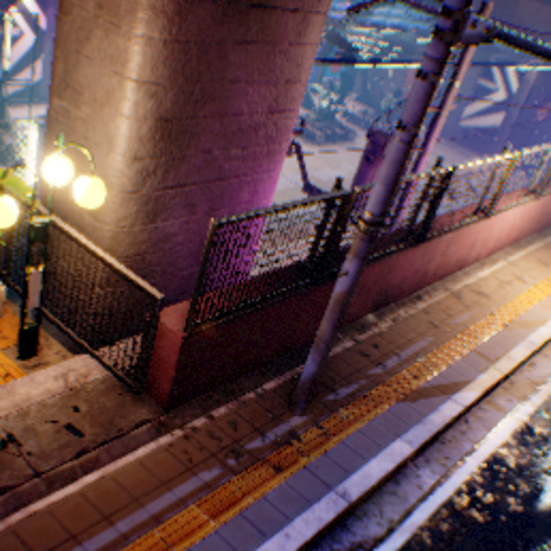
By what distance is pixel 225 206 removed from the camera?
29.3ft

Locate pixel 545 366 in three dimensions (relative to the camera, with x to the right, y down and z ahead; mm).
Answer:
(4212, 1488, 10802)

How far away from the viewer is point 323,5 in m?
8.54

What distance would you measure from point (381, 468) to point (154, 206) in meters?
3.85

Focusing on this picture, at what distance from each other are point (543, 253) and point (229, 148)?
29.4ft

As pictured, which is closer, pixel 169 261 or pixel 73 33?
pixel 73 33

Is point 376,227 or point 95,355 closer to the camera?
point 376,227

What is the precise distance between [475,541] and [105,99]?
593 centimetres

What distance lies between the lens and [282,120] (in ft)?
29.6

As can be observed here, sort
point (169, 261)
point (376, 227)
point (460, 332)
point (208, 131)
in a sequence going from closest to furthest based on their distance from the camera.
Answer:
point (376, 227)
point (208, 131)
point (169, 261)
point (460, 332)

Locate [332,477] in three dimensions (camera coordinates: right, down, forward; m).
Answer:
(0.58, 2.11, 6.86)

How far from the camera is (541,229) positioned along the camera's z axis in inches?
627

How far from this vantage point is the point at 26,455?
19.0ft

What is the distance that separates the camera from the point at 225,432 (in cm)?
699

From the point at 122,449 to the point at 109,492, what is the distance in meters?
0.56

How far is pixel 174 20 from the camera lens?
270 inches

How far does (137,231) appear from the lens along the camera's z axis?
785 centimetres

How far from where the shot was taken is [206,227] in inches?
347

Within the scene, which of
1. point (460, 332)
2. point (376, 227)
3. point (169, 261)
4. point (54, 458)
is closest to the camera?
point (54, 458)

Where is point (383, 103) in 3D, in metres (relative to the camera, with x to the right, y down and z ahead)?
(6.60, -10.32, 44.78)

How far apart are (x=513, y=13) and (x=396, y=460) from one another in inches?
1711

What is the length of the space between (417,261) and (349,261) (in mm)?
4080

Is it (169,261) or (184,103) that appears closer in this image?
(184,103)
